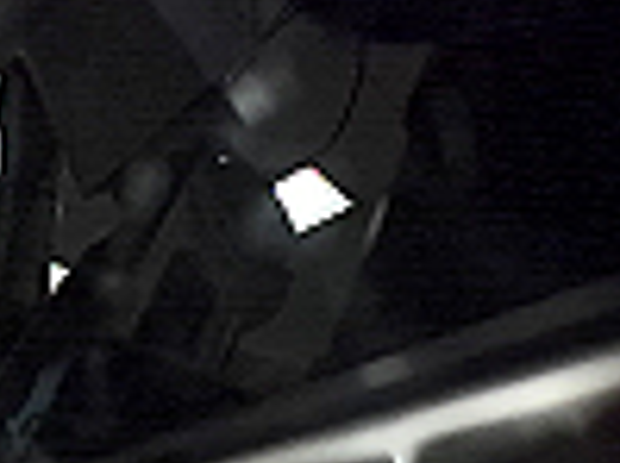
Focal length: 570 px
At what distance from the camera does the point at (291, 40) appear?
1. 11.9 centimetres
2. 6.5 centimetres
2
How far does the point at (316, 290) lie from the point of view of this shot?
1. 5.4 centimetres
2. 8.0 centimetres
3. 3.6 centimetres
2
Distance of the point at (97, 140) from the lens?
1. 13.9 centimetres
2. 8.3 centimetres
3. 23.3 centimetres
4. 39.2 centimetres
2
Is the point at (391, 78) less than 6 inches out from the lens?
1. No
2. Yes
2
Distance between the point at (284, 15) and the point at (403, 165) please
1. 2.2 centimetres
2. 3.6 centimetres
1
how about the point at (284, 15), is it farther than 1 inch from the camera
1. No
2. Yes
2
